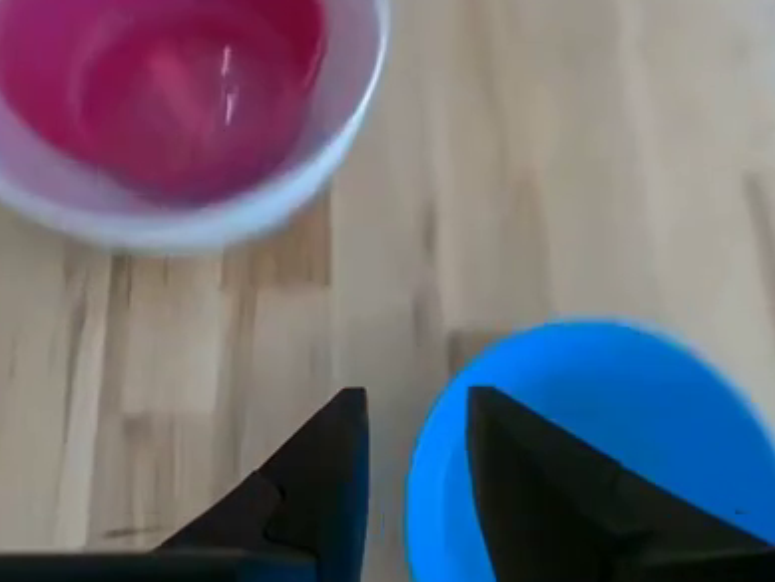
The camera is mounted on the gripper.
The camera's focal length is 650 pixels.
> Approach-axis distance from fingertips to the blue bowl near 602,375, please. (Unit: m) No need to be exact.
0.11 m
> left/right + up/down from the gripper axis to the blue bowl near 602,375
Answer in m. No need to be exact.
Right 0.08 m, then down 0.05 m
